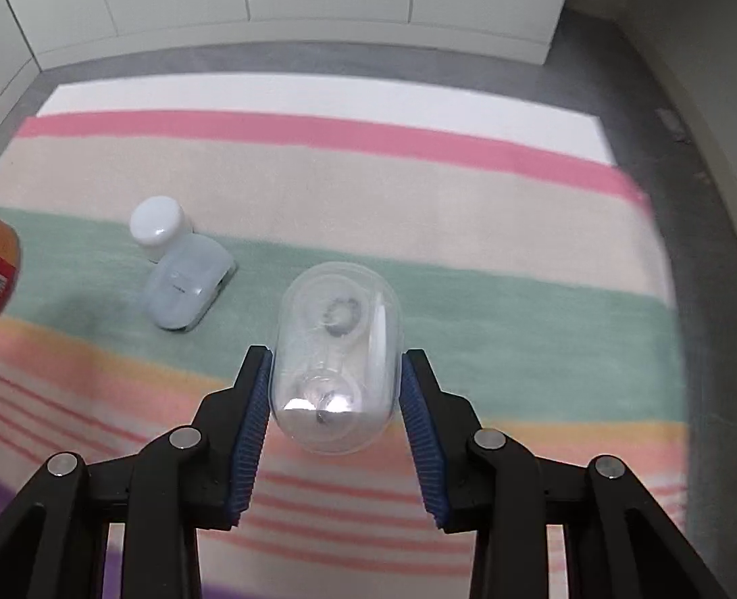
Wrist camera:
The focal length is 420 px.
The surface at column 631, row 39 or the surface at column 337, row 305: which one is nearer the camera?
The surface at column 337, row 305
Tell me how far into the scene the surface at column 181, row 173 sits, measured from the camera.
25.6 cm
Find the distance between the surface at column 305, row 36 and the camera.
102.8 cm
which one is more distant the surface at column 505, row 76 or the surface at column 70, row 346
The surface at column 505, row 76
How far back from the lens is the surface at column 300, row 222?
24.4 cm
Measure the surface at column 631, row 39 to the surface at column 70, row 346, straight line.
196.8 cm
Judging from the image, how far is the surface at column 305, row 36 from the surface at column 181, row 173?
102.8 cm
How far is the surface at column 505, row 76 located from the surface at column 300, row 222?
107.2 cm
